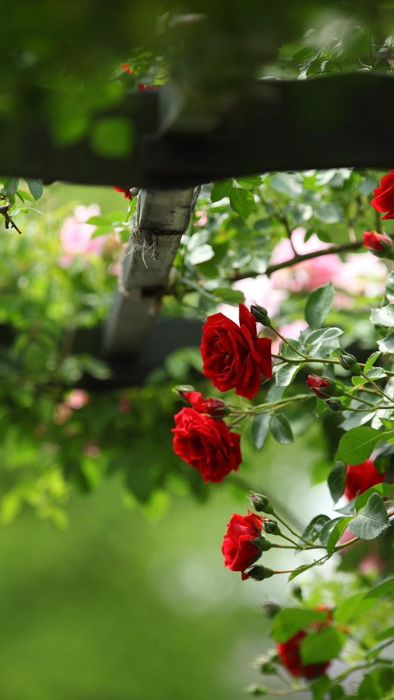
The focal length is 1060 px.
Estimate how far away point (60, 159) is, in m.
0.582
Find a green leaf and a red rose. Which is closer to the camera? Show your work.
Green leaf: pixel (294, 621), depth ≈ 88.7 cm
Red rose: pixel (235, 353), depth ≈ 73.8 cm
Compare the depths: 73.8 < 88.7
Closer to the camera: red rose
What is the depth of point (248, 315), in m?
0.744
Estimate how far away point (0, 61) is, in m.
0.537
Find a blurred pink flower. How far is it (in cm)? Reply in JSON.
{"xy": [305, 268], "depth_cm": 141.0}
